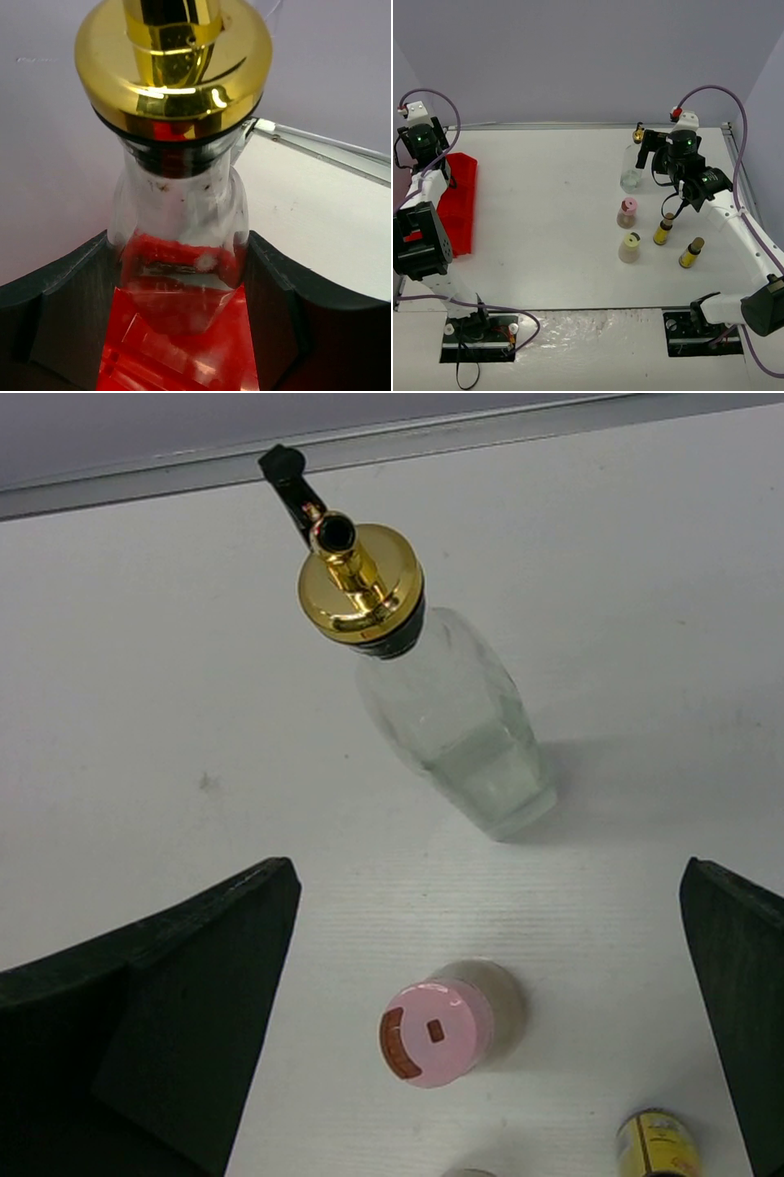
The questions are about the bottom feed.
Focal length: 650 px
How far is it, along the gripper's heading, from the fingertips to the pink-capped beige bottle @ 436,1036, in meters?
0.023 meters
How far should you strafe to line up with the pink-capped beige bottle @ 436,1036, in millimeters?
Left 22 millimeters
